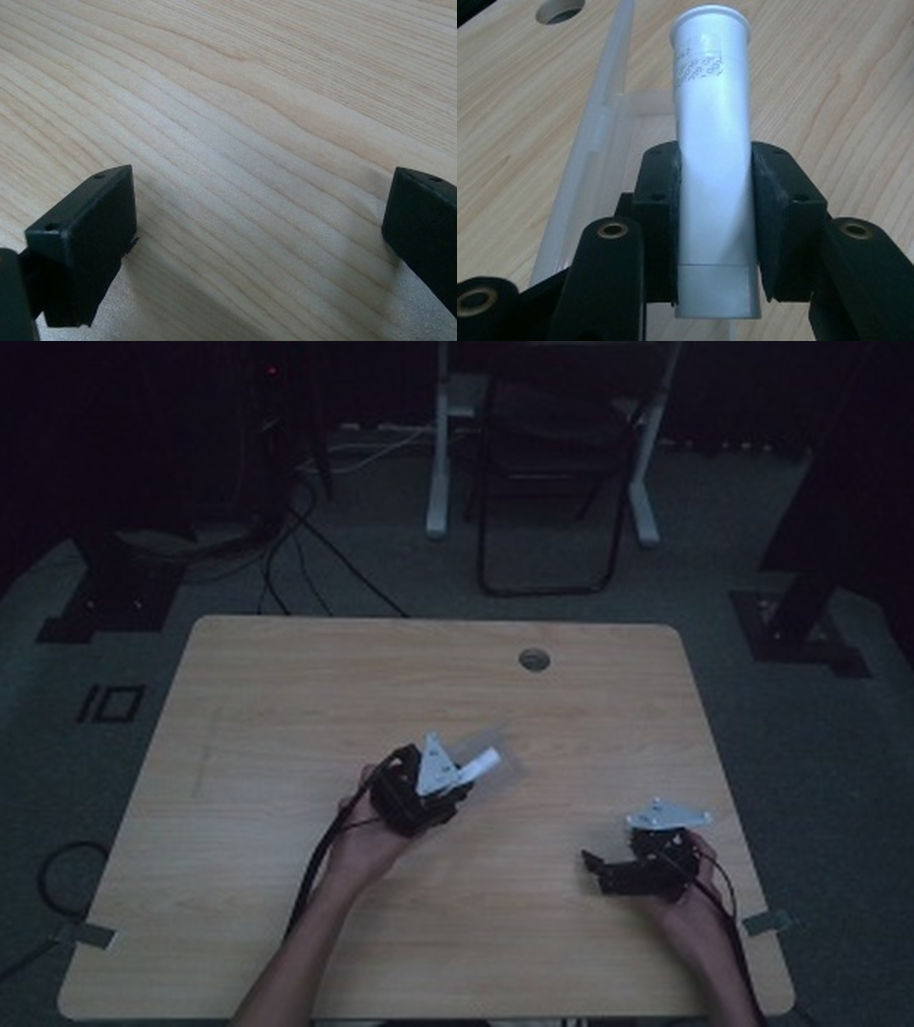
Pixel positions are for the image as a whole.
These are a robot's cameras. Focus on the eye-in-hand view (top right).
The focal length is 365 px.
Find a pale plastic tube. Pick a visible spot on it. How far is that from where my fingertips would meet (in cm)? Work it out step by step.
Where the fingertips would meet: at (710, 186), depth ≈ 11.4 cm
Pale plastic tube: at (710, 129), depth ≈ 10.0 cm
Forward = object depth − fingertip depth = 10.0 − 11.4 = -1.4 cm
Right of the fingertips ≈ -0.1 cm
Down from the fingertips ≈ -1.6 cm
Straight-line distance = √(forward² + right² + down²) = √((-1.4)² + (-0.1)² + (-1.6)²) = 2.1 cm
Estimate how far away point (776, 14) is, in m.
0.280
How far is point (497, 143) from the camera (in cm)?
25.4
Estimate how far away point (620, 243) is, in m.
0.070
